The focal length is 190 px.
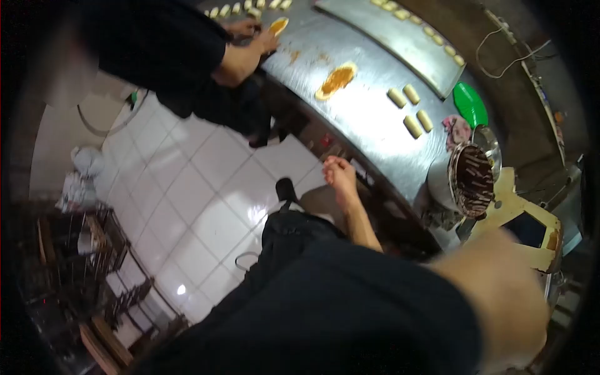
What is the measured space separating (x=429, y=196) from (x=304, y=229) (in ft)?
1.472

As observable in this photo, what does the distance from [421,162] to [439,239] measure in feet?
1.009

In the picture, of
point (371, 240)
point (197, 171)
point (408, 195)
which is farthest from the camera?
point (197, 171)

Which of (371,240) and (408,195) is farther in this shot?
(408,195)

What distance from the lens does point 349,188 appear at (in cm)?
43.5

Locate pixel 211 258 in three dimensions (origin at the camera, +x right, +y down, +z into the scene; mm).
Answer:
(-704, 474, 1358)

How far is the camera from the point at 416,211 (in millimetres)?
570

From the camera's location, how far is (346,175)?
44.9 centimetres

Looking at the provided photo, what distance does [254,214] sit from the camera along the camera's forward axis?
4.597ft

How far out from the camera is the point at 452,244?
581 millimetres

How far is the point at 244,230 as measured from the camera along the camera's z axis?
138.4 centimetres

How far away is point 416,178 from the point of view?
0.571 m

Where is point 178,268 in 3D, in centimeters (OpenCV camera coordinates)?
(-109.7, 62.2, 140.0)

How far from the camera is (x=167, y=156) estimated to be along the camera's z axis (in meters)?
1.361

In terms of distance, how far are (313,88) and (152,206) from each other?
1697 millimetres

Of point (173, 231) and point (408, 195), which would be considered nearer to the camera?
point (408, 195)

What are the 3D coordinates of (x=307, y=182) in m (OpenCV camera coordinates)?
(0.048, -0.119, 1.348)

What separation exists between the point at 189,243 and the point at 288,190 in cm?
95.0

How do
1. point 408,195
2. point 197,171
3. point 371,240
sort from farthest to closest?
point 197,171 → point 408,195 → point 371,240

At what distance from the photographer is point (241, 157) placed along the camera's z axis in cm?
139.9

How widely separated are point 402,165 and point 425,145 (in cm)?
13.3

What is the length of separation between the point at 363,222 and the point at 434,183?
0.361 metres

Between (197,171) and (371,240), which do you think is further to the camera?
(197,171)
